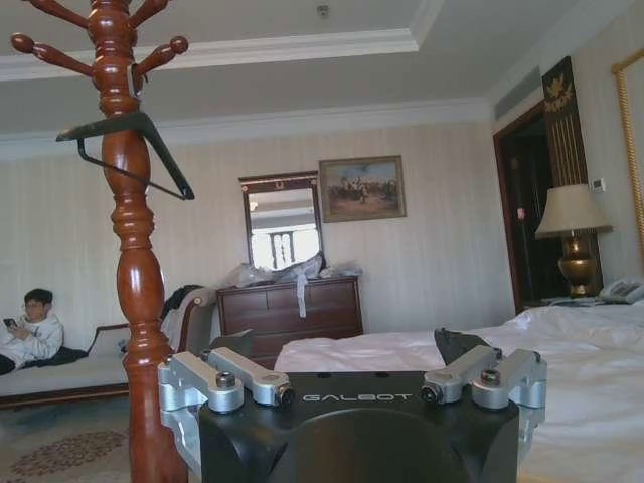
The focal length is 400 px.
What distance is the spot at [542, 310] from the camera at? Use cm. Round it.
176 cm
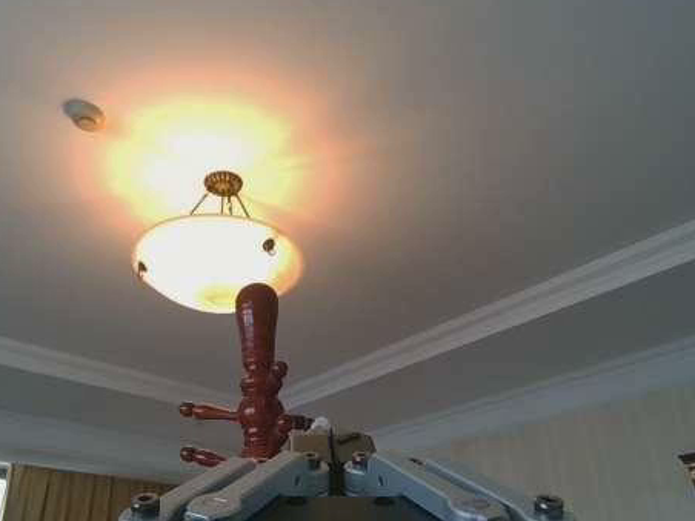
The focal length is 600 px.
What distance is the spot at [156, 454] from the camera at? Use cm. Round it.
475 cm
